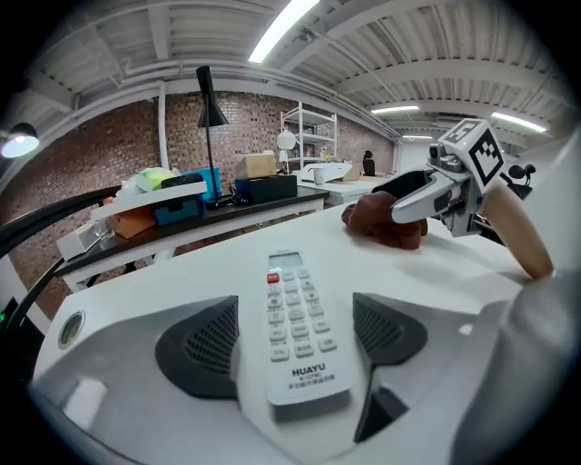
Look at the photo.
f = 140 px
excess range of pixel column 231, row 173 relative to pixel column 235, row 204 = 5.6 ft
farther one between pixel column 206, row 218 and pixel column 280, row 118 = pixel column 280, row 118
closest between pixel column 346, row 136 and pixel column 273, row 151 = pixel column 273, row 151
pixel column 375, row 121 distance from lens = 10.8 ft
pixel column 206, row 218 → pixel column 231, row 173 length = 7.3 ft
